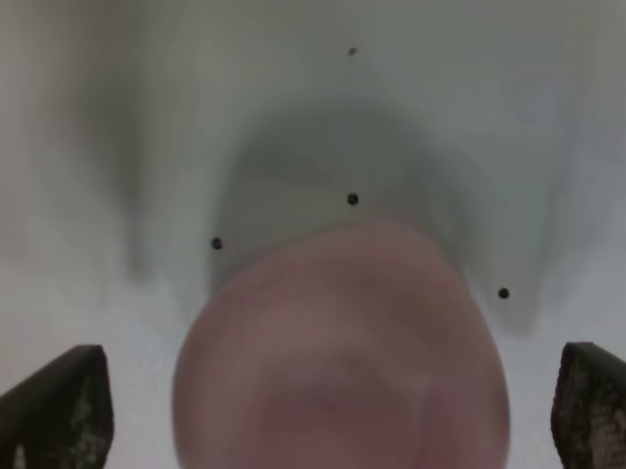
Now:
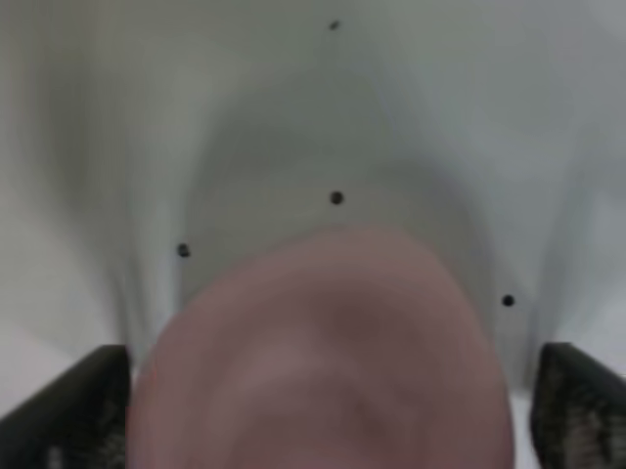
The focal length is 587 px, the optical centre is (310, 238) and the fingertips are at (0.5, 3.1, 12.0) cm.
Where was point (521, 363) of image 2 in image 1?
[515, 347]
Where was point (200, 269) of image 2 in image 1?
[231, 259]
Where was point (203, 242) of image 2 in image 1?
[234, 236]
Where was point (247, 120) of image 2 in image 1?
[275, 131]
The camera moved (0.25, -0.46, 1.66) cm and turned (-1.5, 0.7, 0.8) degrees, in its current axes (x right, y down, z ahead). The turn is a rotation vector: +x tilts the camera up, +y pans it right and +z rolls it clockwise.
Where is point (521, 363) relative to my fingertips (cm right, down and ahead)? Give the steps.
Same point in image 1: (515, 347)
Lens distortion: small
With the camera's turn undone = (515, 347) rotated by (1.5, -0.7, -0.8) degrees = (507, 328)
Shift in y = 328 - 363 = -35 px
Pixels from centre = 328 - 238 = 90 px
Depth = (focal length * move down - pixels from centre * move ahead) / shift = (587 * (-0.46) - 90 * 1.66) / (-35) = (-270.02 - 149.4) / (-35) = -419.42 / (-35) = 12.0 cm
Right of the camera = (x - centre x) * depth / focal length = (521 - 310) * 12.0 / 587 = 4.3 cm
Down from the camera = (y - centre y) * depth / focal length = (363 - 238) * 12.0 / 587 = 2.6 cm
From the fingertips = (right, down, depth) - fingertips = (4.3, 2.6, 12.0) - (0.5, 3.1, 12.0) = (3.8, -0.5, 0.0) cm
Between the fingers? maybe
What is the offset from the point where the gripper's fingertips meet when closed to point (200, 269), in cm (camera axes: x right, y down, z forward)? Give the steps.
Same point in image 1: (231, 259)
Lens distortion: small
With the camera's turn undone = (231, 259) rotated by (1.5, -0.7, -0.8) degrees = (224, 245)
Shift in x = 224 - 200 = 24 px
Pixels from centre = 224 - 310 = -86 px
Depth = (focal length * move right - pixels from centre * move ahead) / shift = (587 * 0.25 - (-86) * 1.66) / 24 = (146.75 - (-142.76)) / 24 = 289.51 / 24 = 12.1 cm
Right of the camera = (x - centre x) * depth / focal length = (200 - 310) * 12.1 / 587 = -2.3 cm
Down from the camera = (y - centre y) * depth / focal length = (269 - 238) * 12.1 / 587 = 0.6 cm
From the fingertips = (right, down, depth) - fingertips = (-2.3, 0.6, 12.1) - (0.5, 3.1, 12.0) = (-2.8, -2.5, 0.1) cm
Between the fingers? no
